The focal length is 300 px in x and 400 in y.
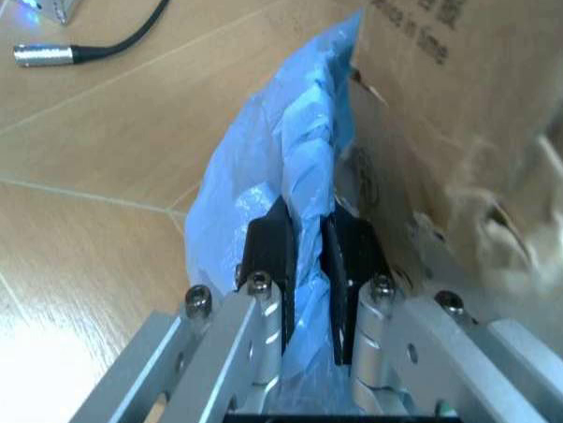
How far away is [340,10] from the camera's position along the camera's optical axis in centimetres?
60.2

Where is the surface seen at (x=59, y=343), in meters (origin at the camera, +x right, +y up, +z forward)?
(-0.190, -0.085, 0.257)

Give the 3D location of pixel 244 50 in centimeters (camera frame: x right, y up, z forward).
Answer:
(-5.7, 18.4, 46.1)

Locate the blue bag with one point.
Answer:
(267, 176)

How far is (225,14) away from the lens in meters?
0.470

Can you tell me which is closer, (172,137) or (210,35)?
(172,137)

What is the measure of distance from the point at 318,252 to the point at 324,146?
0.033 meters

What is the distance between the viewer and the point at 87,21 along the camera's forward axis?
370mm

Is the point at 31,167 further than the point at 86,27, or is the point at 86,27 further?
the point at 86,27

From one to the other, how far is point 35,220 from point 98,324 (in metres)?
0.096

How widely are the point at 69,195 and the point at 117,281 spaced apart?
0.083 m

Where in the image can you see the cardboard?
(471, 109)

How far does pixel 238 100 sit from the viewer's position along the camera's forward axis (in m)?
0.423

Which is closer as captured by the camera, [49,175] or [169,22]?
[49,175]

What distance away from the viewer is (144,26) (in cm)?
39.6

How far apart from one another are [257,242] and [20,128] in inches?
12.84

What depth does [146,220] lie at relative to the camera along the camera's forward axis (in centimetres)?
32.0

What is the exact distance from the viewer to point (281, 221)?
0.118 meters

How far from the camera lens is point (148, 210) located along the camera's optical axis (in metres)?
0.325
